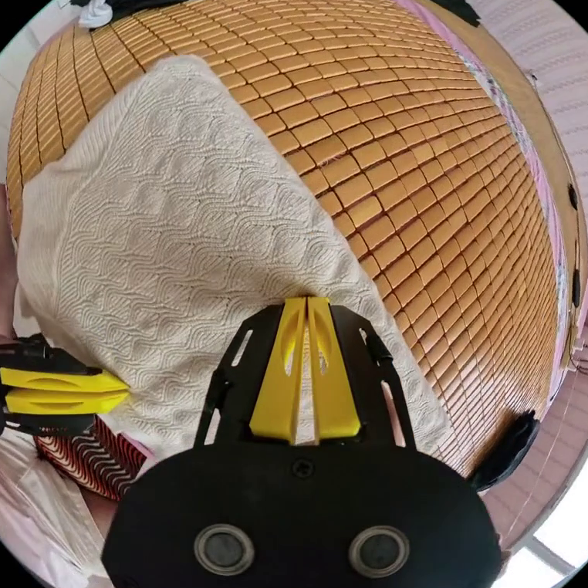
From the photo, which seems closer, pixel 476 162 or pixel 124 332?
pixel 124 332

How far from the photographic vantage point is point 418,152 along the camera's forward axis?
0.736 feet

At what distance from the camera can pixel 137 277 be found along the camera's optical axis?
0.152 meters

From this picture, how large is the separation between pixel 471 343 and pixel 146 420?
0.454 m

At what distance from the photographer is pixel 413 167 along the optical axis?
224 millimetres

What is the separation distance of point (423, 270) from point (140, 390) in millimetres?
343

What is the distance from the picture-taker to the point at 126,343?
0.164 metres

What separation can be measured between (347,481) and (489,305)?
15.33 inches

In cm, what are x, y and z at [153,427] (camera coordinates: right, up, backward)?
(-15.5, -14.2, -18.1)

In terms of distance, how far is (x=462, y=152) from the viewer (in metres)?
0.241

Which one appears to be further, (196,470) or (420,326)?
(420,326)

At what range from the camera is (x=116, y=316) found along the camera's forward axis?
0.524 ft

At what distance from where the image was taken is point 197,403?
18.5cm

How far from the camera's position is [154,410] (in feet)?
0.588

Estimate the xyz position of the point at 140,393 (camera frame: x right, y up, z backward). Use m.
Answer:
(-0.157, -0.098, -0.174)

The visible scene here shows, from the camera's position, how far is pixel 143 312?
0.161 meters

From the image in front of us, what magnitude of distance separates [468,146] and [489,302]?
27.1 cm

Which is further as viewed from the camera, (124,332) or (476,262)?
(476,262)

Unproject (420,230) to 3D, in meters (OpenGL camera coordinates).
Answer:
(0.153, 0.079, -0.232)

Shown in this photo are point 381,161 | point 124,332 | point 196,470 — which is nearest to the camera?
point 196,470

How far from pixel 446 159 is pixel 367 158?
0.149 metres

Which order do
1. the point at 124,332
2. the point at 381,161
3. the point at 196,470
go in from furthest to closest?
the point at 381,161 > the point at 124,332 > the point at 196,470

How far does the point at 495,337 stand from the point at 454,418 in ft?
0.535
